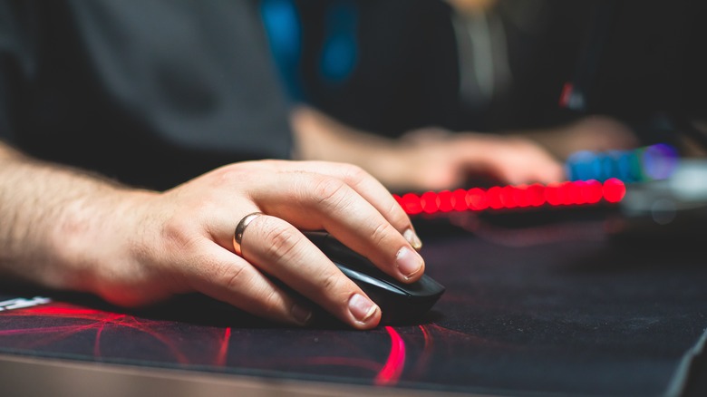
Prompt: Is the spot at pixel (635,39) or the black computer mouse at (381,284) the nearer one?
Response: The black computer mouse at (381,284) is the nearer one.

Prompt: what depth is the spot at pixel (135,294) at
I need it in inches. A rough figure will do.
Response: Its depth is about 21 in.

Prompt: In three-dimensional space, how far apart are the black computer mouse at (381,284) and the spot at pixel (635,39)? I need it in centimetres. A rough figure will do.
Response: Close to 34 cm.

